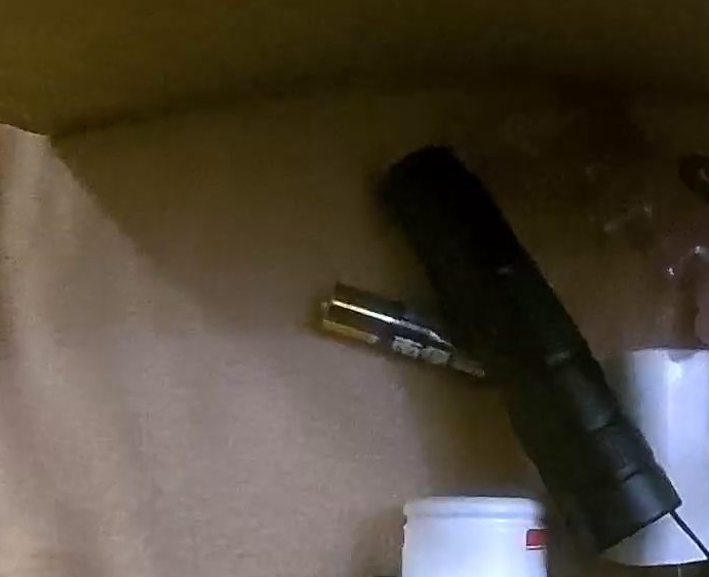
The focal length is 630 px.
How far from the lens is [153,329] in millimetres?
126

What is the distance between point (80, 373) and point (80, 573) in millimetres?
40

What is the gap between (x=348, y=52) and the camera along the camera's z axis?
112 mm

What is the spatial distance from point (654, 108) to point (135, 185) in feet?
0.401

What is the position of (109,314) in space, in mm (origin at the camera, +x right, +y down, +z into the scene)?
(-52, 3, 126)

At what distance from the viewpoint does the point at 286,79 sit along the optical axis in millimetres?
127

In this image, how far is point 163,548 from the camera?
113 mm

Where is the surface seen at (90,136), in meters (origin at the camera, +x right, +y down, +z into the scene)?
(-0.062, -0.038, 0.138)

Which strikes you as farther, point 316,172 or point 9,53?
point 316,172

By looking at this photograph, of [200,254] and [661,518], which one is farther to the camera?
[200,254]

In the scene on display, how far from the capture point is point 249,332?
125mm

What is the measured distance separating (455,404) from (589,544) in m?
0.038

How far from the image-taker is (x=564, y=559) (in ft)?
0.370

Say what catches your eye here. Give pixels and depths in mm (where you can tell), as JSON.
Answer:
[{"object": "battery", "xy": [395, 332], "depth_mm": 124}, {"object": "white cup", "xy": [698, 450], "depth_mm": 101}, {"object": "cardboard box", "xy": [380, 8]}, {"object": "black flashlight", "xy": [534, 347], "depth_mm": 109}]

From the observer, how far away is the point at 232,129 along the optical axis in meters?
0.138

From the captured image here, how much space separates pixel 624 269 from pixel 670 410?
38 millimetres

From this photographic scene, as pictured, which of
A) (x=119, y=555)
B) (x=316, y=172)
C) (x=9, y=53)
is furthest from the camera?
(x=316, y=172)

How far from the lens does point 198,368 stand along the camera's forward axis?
0.123 m
